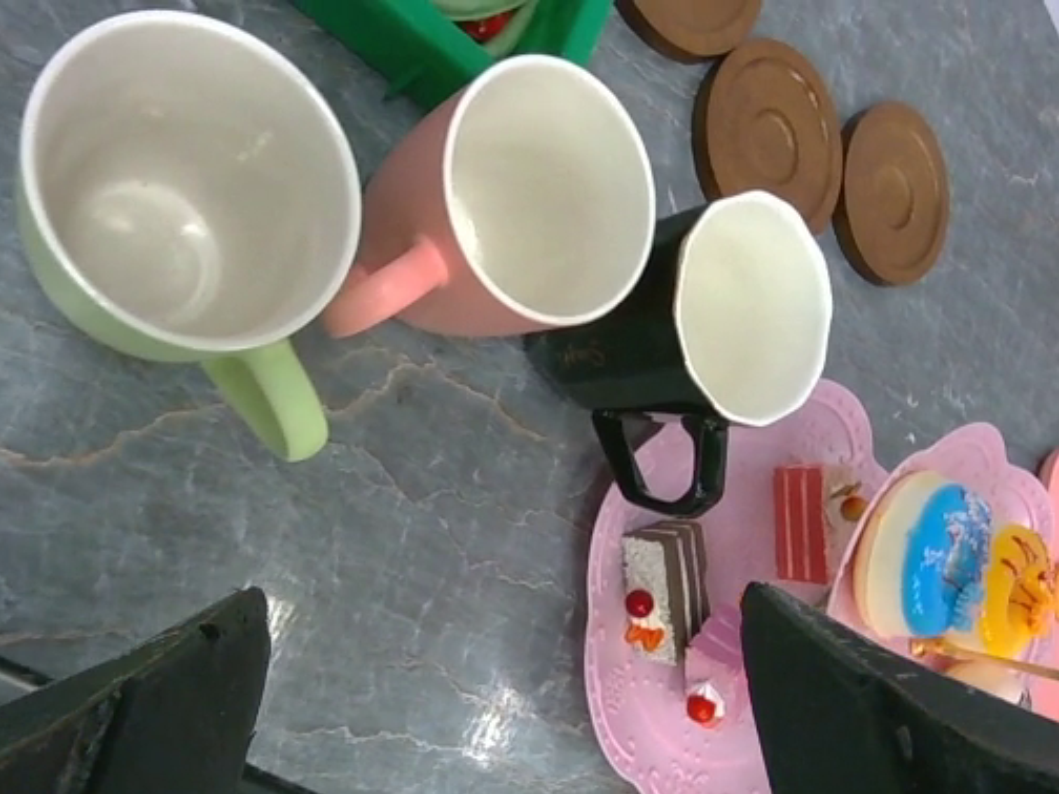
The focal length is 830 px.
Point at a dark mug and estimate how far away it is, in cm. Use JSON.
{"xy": [717, 341], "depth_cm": 34.7}
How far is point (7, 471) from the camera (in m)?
0.271
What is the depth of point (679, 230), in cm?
28.4
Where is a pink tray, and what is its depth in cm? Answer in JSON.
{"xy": [698, 776], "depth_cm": 44.6}
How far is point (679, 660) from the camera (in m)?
0.404
